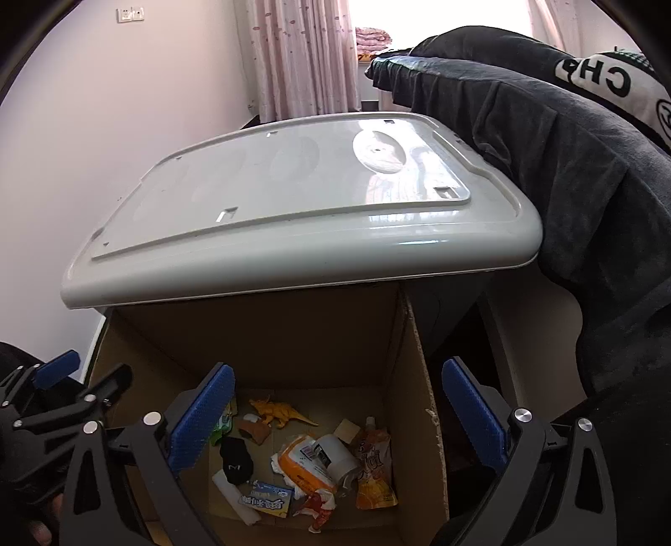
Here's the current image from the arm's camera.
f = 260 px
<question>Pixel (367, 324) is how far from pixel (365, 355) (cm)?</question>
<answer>Somewhere around 8.3 cm.</answer>
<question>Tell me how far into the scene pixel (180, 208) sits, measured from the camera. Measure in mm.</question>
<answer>Somewhere near 274 mm.</answer>
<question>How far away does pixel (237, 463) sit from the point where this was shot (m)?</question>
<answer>Close to 0.340 m.</answer>
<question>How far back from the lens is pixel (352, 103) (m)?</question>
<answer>I'd estimate 1.637 m.</answer>
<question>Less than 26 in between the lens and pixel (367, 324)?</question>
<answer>yes</answer>
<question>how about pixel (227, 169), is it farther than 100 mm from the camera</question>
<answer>yes</answer>
